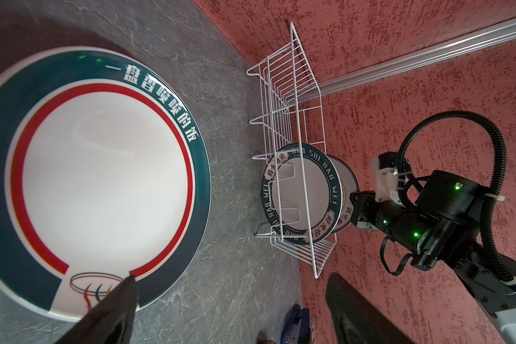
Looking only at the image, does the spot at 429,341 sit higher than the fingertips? no
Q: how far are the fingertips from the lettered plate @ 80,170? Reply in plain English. approx 5.9 in
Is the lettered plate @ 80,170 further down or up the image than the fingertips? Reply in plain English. The lettered plate @ 80,170 is further up in the image.
